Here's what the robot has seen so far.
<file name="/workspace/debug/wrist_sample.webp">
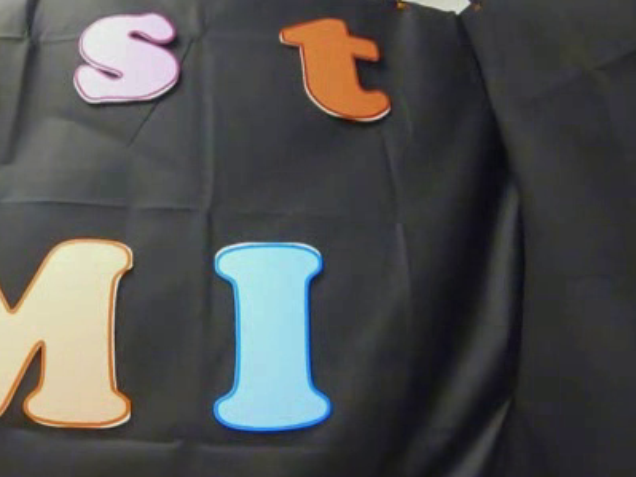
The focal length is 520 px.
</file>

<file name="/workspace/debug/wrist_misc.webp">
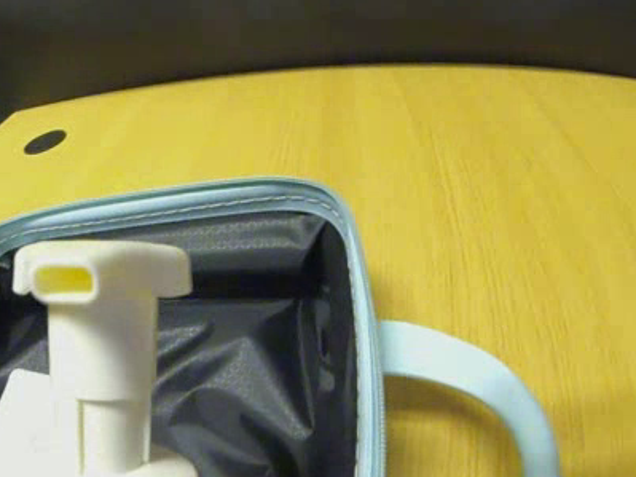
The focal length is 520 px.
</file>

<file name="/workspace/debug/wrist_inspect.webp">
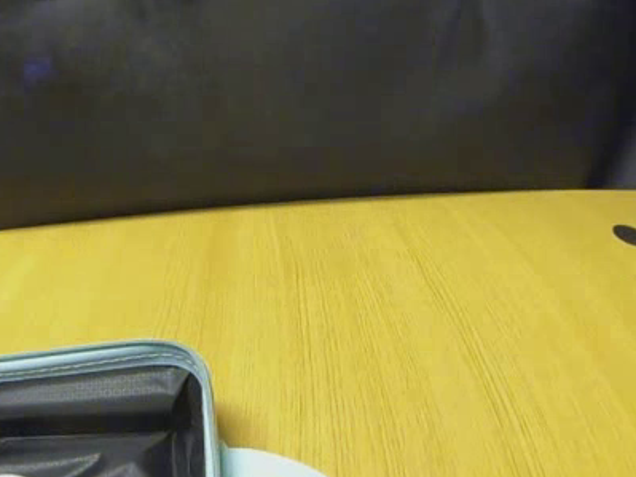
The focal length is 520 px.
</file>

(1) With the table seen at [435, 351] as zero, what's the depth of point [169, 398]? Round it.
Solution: -13 cm
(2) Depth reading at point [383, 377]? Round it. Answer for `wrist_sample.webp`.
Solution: 75 cm
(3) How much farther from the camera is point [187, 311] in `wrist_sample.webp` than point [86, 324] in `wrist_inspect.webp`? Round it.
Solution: 27 cm
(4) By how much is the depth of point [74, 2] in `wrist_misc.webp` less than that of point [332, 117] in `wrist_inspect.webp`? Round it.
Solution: 13 cm
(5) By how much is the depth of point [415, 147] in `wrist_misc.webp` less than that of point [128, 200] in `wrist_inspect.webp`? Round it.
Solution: 19 cm
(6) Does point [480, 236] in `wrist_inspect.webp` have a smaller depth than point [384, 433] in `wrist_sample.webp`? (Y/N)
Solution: Y
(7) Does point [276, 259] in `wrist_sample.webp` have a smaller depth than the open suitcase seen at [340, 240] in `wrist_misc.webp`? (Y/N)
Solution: N
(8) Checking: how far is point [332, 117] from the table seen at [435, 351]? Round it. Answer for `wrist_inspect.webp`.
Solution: 36 cm
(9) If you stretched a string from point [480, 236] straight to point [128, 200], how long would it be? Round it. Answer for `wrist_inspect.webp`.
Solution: 46 cm
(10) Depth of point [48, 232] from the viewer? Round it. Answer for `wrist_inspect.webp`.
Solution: 63 cm
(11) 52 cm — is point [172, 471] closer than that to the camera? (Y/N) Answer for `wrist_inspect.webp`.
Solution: Y
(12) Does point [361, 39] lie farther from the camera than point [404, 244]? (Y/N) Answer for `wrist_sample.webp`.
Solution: Y
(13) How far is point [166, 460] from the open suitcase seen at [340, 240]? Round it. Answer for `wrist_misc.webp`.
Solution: 16 cm
